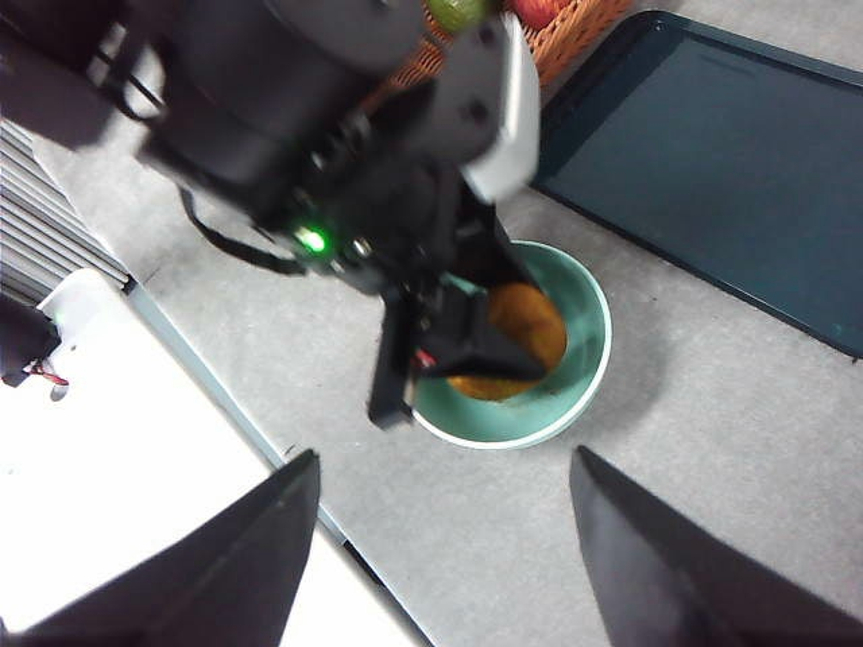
Scanning this image right to left, as in Arabic, would you reach the flat black rectangular tray near (728, 147) before or after the centre?
=> before
Suppose two copies of the flat black rectangular tray near (728, 147) slid sideways at the same speed in opposite directions. Which way, left or right, is the one that exits the photo first going?
=> right
